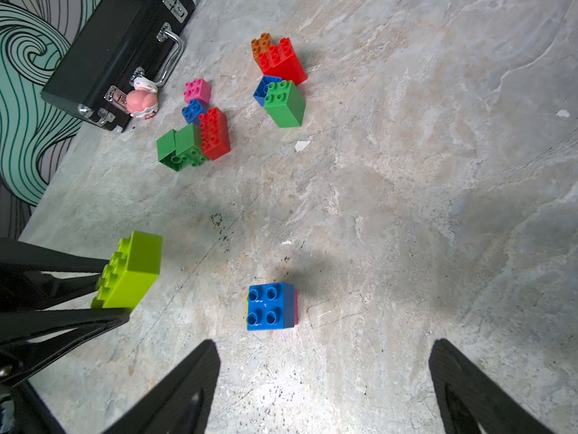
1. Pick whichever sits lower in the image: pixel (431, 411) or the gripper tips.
Pixel (431, 411).
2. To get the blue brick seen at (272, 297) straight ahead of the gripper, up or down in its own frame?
down
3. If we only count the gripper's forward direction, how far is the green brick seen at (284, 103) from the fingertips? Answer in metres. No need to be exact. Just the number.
0.24
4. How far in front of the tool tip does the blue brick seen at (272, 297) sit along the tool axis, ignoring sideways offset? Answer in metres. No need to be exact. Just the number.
0.09
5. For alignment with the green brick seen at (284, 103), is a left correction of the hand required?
Yes.
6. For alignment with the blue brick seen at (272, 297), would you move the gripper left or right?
left
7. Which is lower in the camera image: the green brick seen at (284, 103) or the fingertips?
The fingertips.
